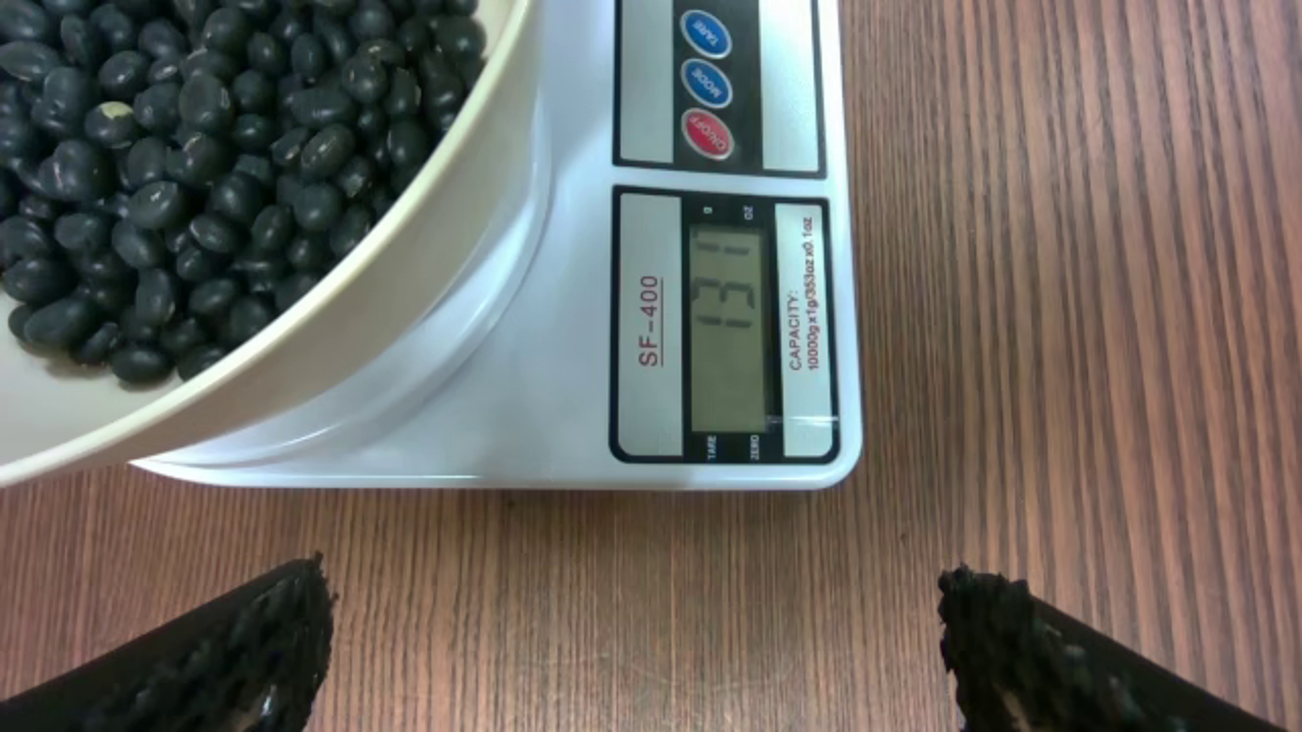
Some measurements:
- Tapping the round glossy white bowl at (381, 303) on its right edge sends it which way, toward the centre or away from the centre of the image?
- away from the centre
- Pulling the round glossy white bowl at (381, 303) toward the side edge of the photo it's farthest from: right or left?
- right
